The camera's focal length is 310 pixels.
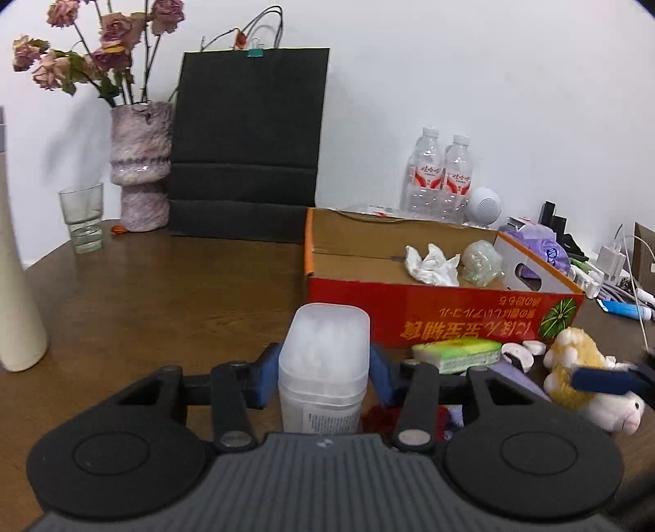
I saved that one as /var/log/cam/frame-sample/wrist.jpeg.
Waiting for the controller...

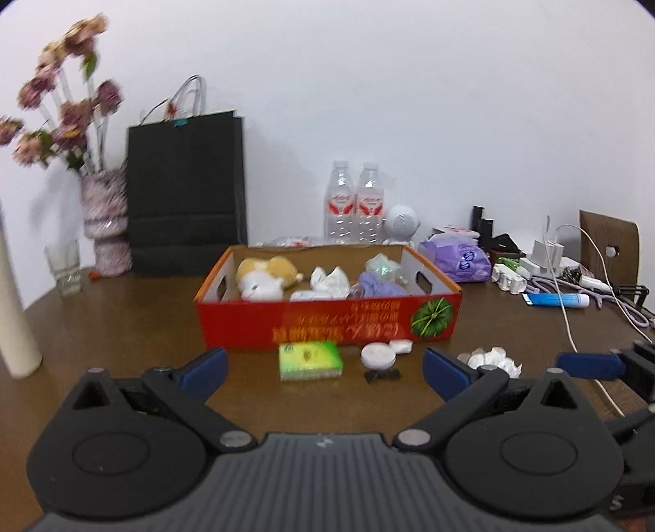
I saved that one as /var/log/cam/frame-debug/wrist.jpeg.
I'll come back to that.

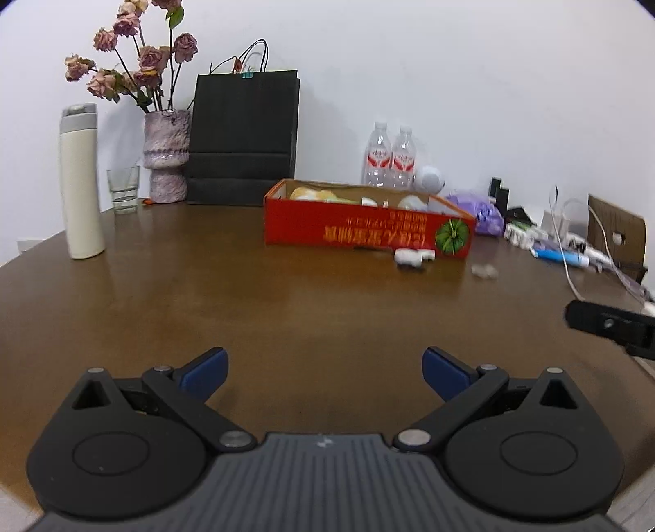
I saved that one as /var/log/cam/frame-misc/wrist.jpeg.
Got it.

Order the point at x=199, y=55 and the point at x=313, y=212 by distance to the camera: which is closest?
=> the point at x=313, y=212
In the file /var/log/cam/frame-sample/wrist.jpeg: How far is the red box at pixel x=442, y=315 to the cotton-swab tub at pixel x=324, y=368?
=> 17.6 cm
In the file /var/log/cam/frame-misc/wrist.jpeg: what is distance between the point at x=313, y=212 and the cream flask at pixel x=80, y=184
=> 34.4 cm
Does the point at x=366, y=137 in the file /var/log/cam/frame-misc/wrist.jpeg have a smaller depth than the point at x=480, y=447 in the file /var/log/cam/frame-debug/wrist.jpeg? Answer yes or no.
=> no
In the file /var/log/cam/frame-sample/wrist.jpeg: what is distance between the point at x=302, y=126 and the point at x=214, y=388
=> 43.0 cm
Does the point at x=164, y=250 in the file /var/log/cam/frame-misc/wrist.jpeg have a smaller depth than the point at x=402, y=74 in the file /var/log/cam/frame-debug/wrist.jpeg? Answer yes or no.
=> yes
